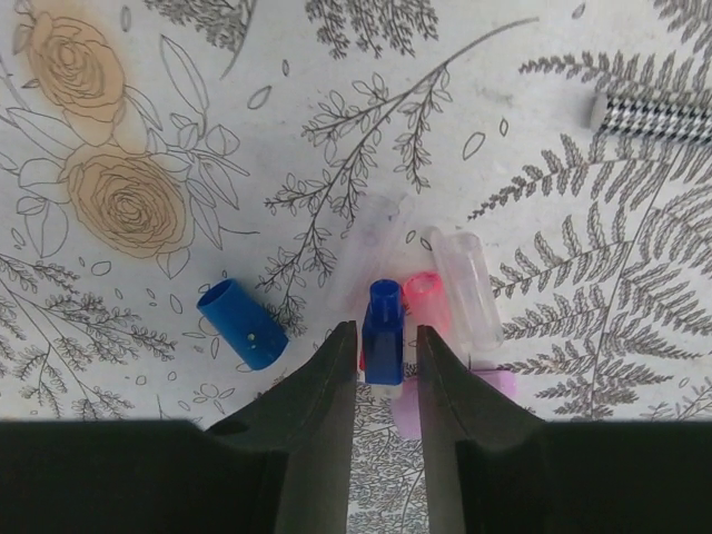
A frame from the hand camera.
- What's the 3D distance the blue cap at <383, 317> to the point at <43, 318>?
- 13.9 centimeters
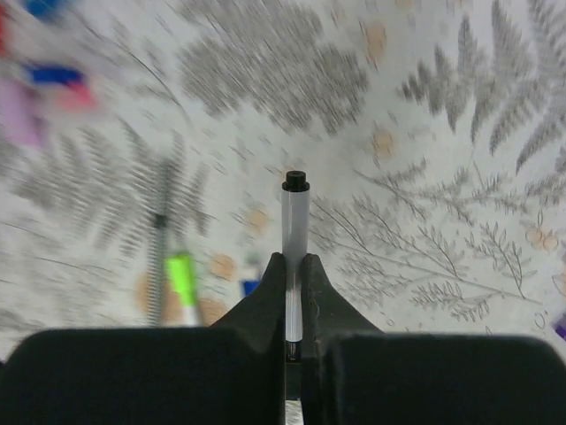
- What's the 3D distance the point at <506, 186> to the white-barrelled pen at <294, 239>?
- 15.3 centimeters
